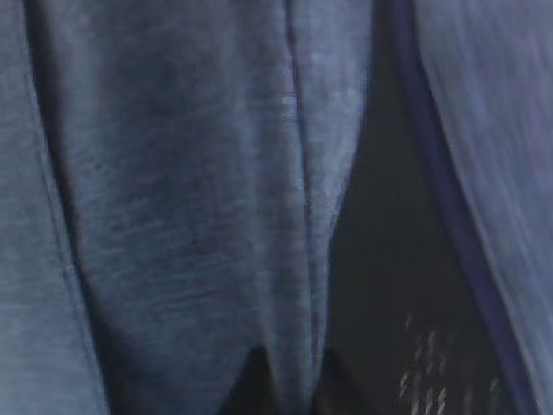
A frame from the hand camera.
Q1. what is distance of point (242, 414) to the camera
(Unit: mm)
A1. It's roughly 92 millimeters from the lens.

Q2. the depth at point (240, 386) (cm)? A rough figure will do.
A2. Point (240, 386) sits about 10 centimeters away.

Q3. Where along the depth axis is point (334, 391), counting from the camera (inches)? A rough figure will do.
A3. It's roughly 4 inches from the lens.

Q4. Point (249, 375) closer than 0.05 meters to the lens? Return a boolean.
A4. false

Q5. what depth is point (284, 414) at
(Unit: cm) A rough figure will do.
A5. Depth: 10 centimeters.

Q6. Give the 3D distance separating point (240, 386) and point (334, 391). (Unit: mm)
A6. Somewhere around 14 millimeters.

